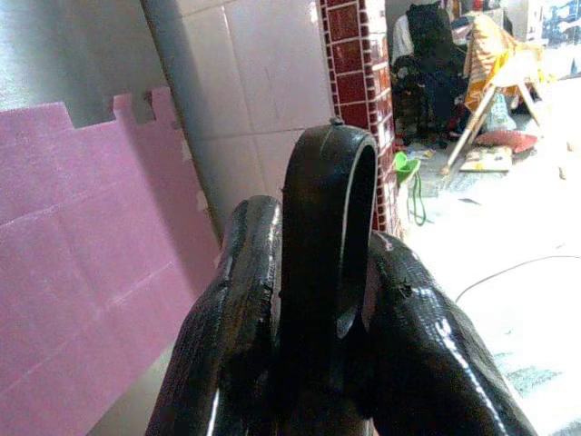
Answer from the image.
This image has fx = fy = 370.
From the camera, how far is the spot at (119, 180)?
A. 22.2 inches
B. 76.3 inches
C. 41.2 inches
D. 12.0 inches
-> A.
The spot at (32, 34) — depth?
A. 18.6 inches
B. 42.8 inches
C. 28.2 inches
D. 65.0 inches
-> A.
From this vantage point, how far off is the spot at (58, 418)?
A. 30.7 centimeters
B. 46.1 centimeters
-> B.
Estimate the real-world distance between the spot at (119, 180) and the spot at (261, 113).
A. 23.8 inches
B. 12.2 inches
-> B.
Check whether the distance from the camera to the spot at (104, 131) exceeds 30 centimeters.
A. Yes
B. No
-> A.
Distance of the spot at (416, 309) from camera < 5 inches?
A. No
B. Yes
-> B.
